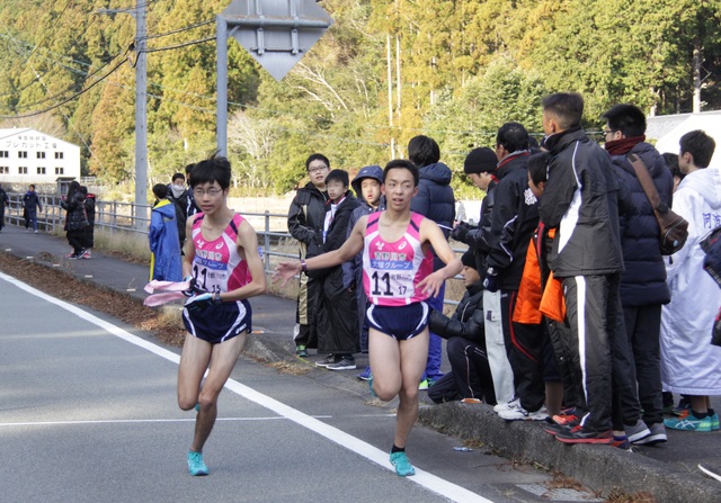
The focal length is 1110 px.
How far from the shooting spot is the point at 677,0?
56750 millimetres

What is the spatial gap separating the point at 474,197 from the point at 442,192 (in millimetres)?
46150

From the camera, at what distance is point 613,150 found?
7246mm

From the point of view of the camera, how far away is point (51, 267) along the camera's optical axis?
21.4m

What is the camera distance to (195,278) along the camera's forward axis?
689 cm

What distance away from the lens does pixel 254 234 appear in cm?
683

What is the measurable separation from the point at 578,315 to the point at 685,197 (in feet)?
6.29

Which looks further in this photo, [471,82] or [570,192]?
[471,82]

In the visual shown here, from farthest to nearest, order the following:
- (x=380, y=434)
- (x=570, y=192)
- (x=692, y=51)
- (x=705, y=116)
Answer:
(x=692, y=51) > (x=705, y=116) > (x=380, y=434) > (x=570, y=192)

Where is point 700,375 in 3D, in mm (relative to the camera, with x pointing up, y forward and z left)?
(-848, 7609, -2324)

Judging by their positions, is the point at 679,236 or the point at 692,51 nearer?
the point at 679,236

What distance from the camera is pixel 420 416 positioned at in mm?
8211

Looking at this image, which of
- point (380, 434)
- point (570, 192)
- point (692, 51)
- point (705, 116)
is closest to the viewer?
point (570, 192)

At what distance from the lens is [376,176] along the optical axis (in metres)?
9.27

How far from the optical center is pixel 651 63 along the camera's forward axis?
5866 centimetres

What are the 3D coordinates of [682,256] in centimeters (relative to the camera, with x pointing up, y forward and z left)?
(-3, 779, -225)

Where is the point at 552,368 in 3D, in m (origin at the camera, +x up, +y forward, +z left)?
(-0.75, 7.10, -1.23)

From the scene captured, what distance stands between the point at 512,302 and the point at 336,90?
71941mm

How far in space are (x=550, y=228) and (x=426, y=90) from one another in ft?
206

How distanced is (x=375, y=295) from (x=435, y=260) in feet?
8.58

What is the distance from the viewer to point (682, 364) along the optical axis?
25.2 feet

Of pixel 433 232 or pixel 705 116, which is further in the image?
pixel 705 116

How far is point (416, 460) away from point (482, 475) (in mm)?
539
